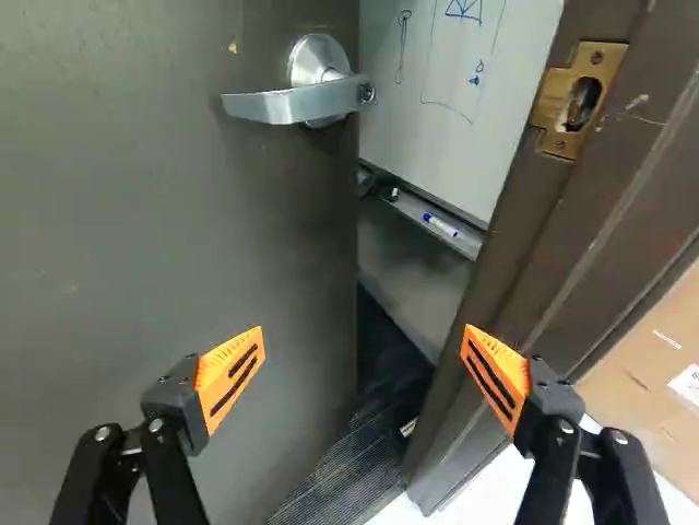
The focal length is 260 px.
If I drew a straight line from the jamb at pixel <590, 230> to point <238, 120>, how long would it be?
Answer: 12.1 inches.
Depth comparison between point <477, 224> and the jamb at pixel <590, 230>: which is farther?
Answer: Point <477, 224>.
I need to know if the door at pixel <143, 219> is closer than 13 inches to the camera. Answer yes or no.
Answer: Yes.
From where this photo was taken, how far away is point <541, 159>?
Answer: 8.1 inches.
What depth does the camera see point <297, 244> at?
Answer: 14.8 inches.
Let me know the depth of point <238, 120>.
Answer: 9.7 inches.
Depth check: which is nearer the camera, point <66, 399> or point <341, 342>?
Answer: Point <66, 399>.
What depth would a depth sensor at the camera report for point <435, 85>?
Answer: 24.5 inches.
